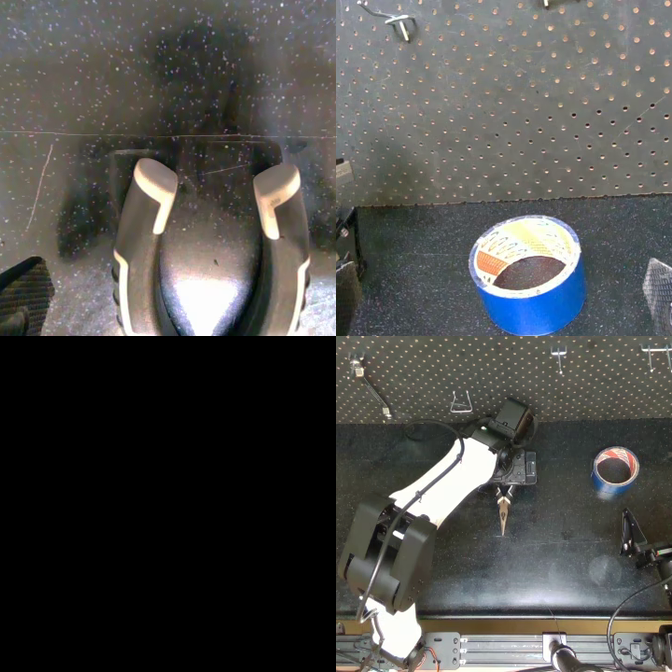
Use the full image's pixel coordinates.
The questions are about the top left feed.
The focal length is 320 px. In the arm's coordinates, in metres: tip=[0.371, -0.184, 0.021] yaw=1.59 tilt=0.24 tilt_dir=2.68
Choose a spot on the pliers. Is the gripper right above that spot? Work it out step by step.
Pliers: pixel (147, 242)
Going straight down, the gripper lands at: (197, 262)
Gap right in the picture ≈ -0.014 m
Gap up in the picture ≈ 0.016 m
Picture right, in the arm's axes = (cos(yaw), sin(yaw)) = (cos(1.59), sin(1.59)) = (-0.019, 1.000)
Picture up, in the arm's axes = (-sin(yaw), cos(yaw)) = (-1.000, -0.019)
Move = gap right · picture right + gap up · picture up = -0.014 · (-0.019, 1.000) + 0.016 · (-1.000, -0.019) = (-0.016, -0.014) m
Target = tip + move = (0.371, -0.184) + (-0.016, -0.014) = (0.355, -0.198) m
Length of the move = √((-0.016)² + (-0.014)²) = 0.021 m
Lined up (within 0.02 m)? 0.021 ≥ 0.02, so no
